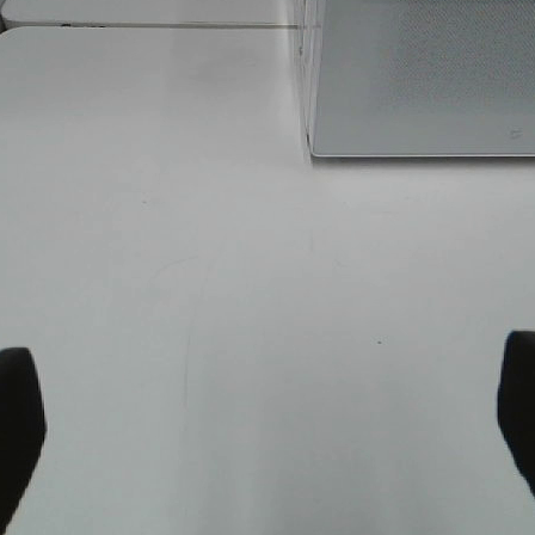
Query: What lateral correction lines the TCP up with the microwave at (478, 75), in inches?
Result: 6.6 inches right
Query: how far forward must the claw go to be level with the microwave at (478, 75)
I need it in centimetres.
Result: About 38.1 centimetres
